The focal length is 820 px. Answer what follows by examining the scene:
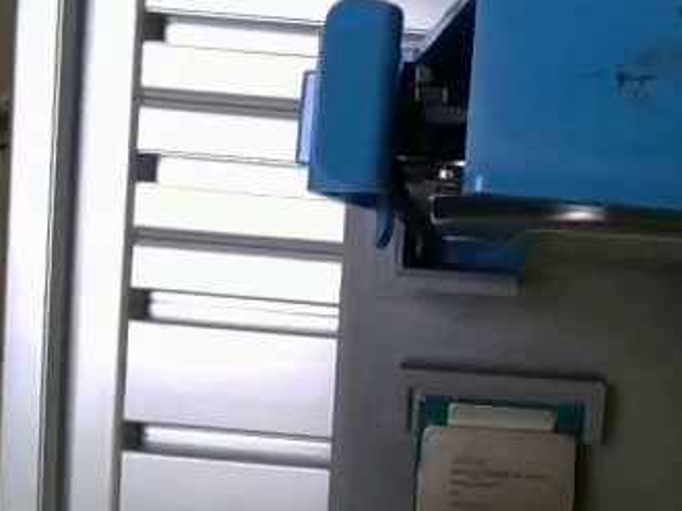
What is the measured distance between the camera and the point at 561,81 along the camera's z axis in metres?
0.07

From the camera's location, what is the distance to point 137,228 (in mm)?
245

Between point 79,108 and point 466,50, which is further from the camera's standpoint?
point 79,108

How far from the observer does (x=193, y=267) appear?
0.24m

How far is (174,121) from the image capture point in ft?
0.80

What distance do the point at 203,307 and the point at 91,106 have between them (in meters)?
0.07

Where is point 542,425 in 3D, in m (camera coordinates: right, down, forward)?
(0.053, 0.045, 0.209)

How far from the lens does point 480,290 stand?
19.3cm

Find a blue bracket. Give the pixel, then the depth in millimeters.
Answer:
[592,89], 72 millimeters

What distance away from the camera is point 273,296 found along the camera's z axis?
0.24 m

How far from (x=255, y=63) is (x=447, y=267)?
8.1 centimetres

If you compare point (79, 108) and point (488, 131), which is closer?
point (488, 131)

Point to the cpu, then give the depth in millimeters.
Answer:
[497, 493], 209 millimeters

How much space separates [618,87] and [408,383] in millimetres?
154

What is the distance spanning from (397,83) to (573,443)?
161mm

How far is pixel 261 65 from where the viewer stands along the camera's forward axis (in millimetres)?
239

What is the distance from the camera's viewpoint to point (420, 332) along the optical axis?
0.22 metres

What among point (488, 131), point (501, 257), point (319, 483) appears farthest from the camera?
point (319, 483)

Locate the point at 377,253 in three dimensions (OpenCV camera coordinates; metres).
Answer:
(0.010, 0.000, 0.226)
